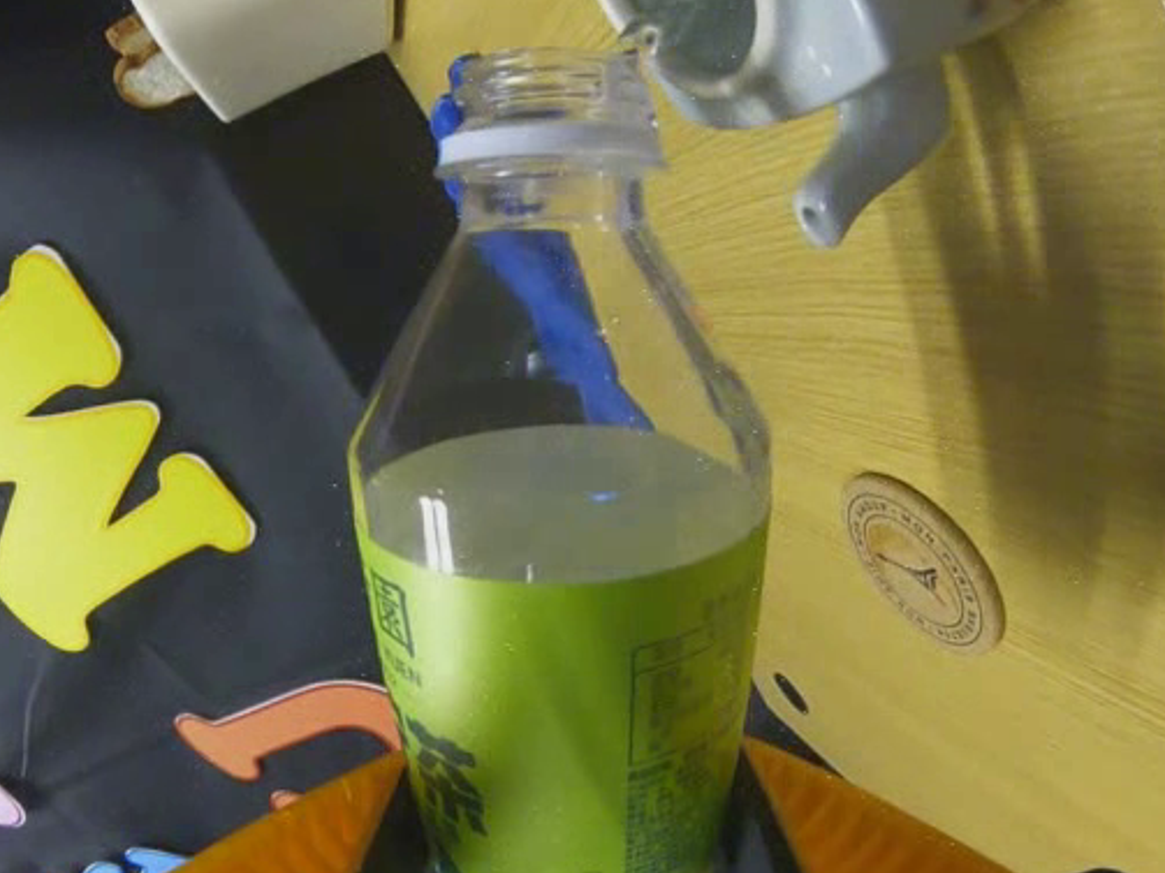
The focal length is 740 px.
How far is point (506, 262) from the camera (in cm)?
9.0
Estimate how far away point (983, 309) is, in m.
0.178
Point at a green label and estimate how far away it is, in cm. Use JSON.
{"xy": [570, 681], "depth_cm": 8.5}
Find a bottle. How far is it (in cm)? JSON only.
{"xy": [559, 450], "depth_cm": 8.4}
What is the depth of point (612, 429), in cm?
8.5
